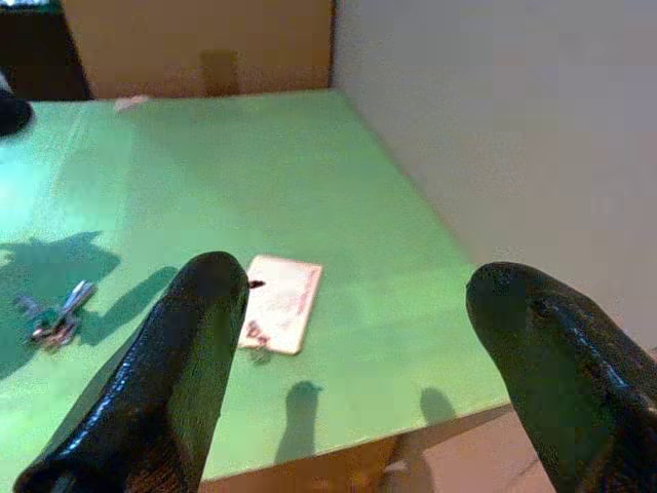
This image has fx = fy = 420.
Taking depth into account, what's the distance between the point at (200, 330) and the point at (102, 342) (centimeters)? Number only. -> 22.9
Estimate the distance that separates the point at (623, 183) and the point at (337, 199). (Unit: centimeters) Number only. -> 23.7
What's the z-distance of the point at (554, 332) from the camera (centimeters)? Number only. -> 7.1
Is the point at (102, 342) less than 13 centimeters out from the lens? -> No
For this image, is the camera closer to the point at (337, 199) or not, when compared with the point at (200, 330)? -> No
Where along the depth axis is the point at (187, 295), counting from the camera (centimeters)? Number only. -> 7.5
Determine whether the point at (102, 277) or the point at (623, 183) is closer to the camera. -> point at (623, 183)
